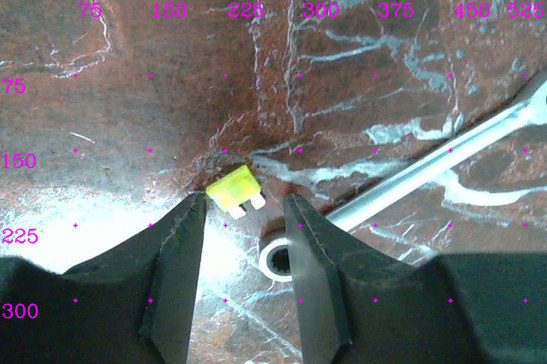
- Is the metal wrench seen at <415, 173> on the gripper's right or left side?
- right
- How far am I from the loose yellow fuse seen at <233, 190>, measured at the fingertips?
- 0.3 in
